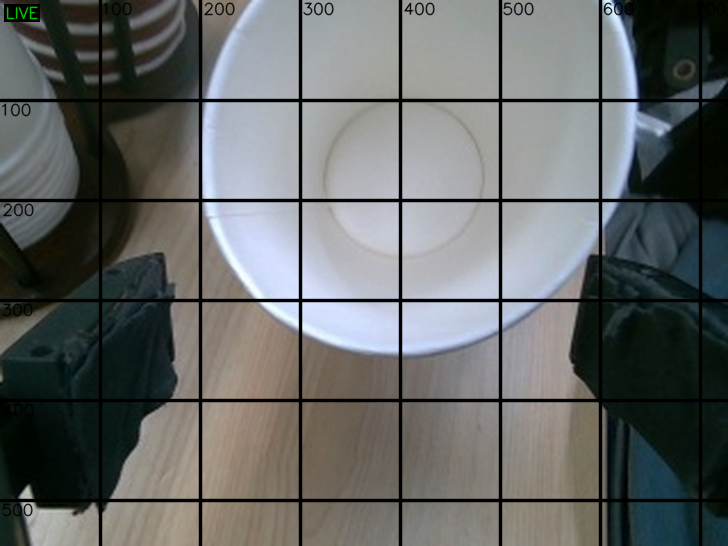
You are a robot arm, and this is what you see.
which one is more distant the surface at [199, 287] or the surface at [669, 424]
The surface at [199, 287]
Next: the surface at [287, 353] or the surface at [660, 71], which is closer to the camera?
The surface at [660, 71]
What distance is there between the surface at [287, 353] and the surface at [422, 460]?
7.1 centimetres
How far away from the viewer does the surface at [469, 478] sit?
21.0 centimetres
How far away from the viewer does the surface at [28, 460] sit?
6.2 centimetres
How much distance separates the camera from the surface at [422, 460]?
20.7 centimetres
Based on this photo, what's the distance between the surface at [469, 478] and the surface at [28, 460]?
18.3 centimetres
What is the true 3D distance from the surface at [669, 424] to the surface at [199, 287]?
17.7 centimetres
